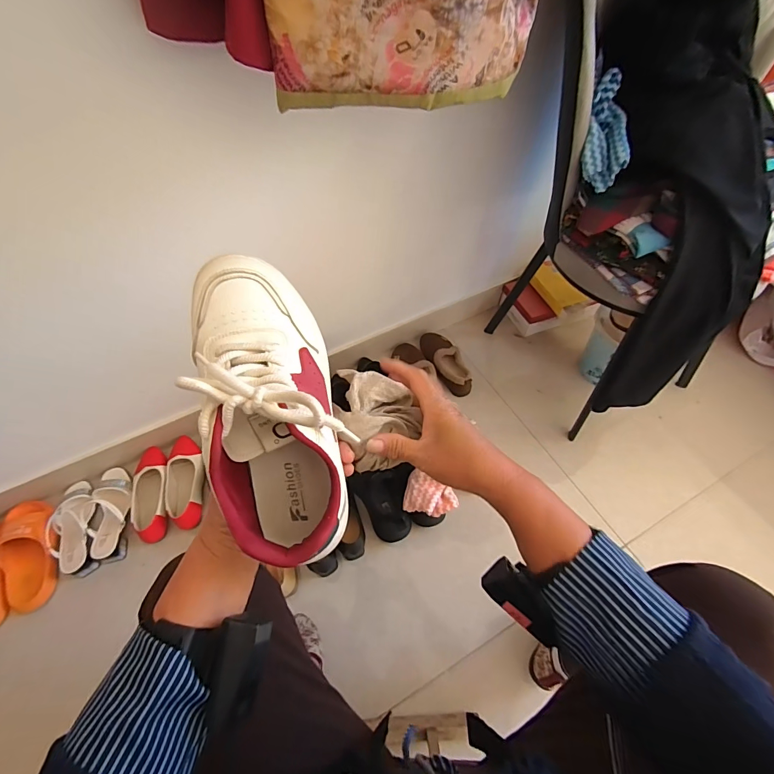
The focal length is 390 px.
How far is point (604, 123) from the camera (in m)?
0.641
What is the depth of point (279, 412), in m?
0.234
